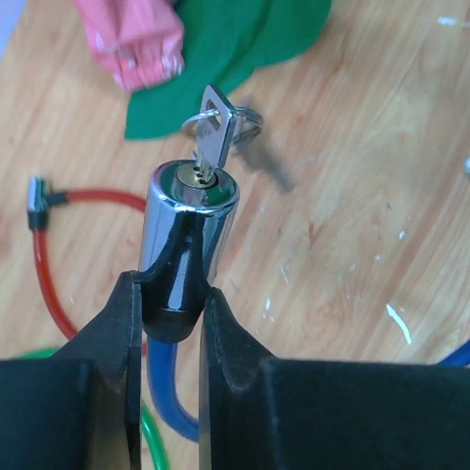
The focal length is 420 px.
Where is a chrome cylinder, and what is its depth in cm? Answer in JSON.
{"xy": [193, 203], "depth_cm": 11.0}
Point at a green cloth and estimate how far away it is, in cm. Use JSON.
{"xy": [248, 34], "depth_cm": 41.7}
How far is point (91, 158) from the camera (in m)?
0.496
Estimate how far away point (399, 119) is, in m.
0.363
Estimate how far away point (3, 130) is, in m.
0.565
